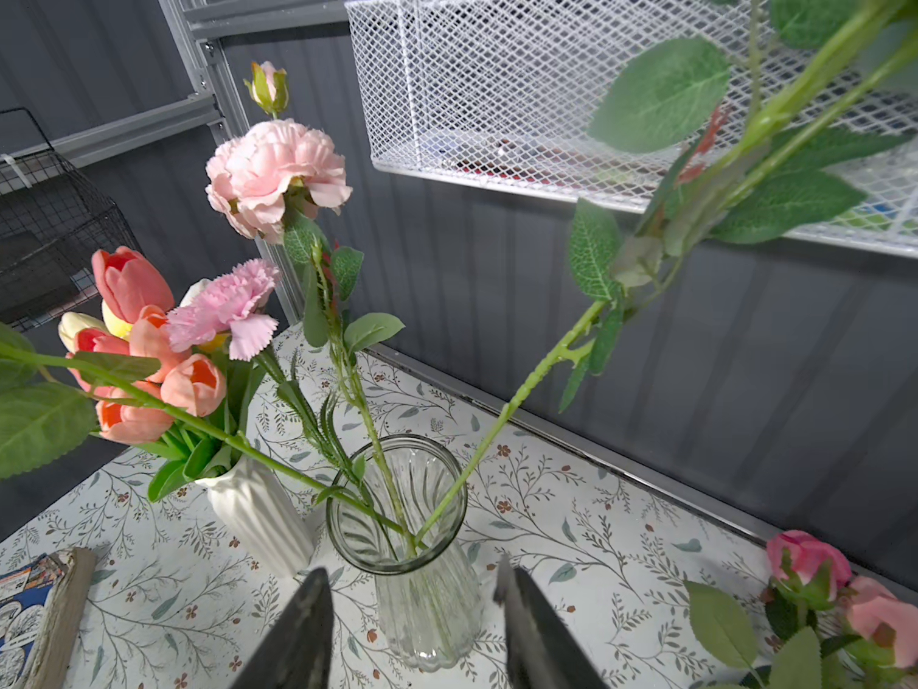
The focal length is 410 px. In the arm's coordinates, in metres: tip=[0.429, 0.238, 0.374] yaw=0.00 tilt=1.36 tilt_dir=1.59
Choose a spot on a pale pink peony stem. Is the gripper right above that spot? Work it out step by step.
Pale pink peony stem: pixel (277, 174)
Where the gripper would land: below the picture
Error right in the picture ≈ -0.087 m
Error up in the picture ≈ 0.218 m
Picture right, in the arm's axes = (cos(yaw), sin(yaw)) = (cos(0.00), sin(0.00)) = (1.000, 0.000)
Picture up, in the arm's axes = (-sin(yaw), cos(yaw)) = (0.000, 1.000)
Move = error right · picture right + error up · picture up = -0.087 · (1.000, 0.000) + 0.218 · (0.000, 1.000) = (-0.087, 0.218) m
Goal = tip + move = (0.429, 0.238) + (-0.087, 0.218) = (0.342, 0.456) m
Length of the move = √((-0.087)² + 0.218²) = 0.235 m
Lined up (within 0.02 m)? 0.235 ≥ 0.02, so no
